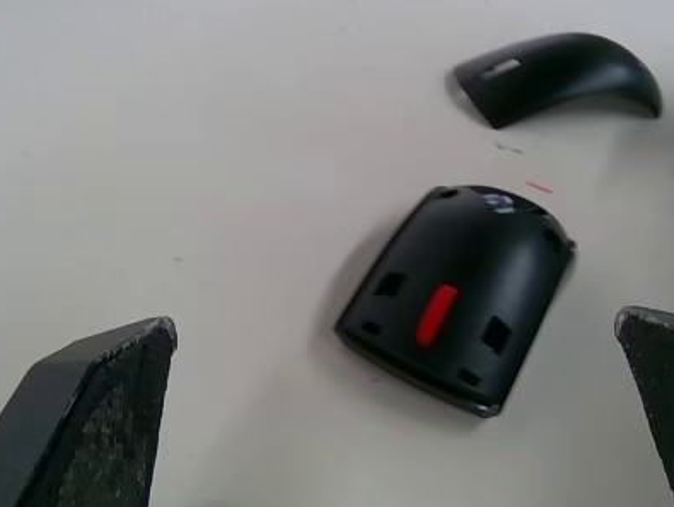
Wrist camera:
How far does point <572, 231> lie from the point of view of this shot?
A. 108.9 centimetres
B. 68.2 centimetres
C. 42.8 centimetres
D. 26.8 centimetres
D. 26.8 centimetres
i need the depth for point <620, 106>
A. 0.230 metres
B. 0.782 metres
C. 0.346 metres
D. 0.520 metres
C. 0.346 metres
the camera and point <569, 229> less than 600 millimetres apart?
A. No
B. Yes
B. Yes
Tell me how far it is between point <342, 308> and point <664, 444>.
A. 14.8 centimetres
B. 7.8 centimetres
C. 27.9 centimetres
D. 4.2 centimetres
A. 14.8 centimetres
